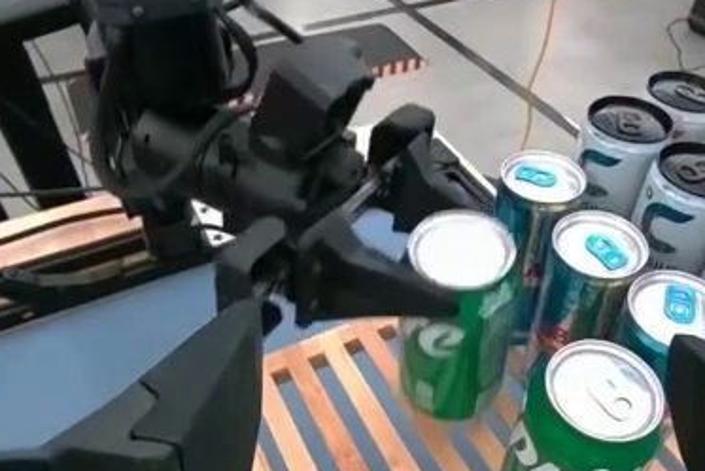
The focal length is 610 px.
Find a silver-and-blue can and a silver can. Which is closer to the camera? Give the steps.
Silver-and-blue can: pixel (598, 244), depth ≈ 33.1 cm
Silver can: pixel (628, 123), depth ≈ 38.3 cm
Depths: 33.1 < 38.3
Answer: silver-and-blue can
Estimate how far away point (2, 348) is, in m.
0.602
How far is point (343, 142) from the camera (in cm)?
33.7
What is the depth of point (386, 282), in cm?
29.2
